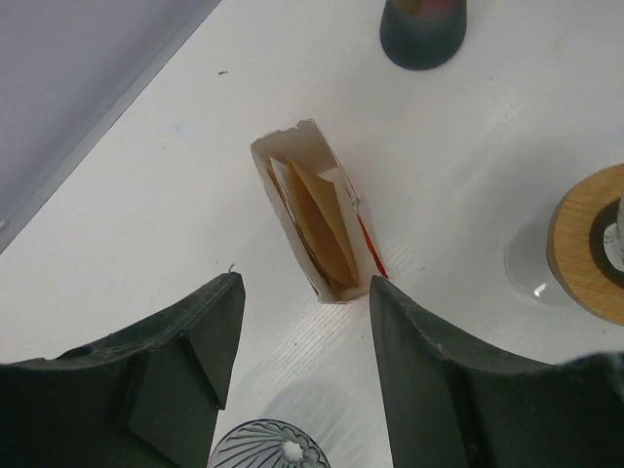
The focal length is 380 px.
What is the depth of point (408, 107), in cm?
40.7
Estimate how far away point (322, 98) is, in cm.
42.6
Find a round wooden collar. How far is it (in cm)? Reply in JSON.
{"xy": [583, 218], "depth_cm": 22.8}
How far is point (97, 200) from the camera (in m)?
0.466
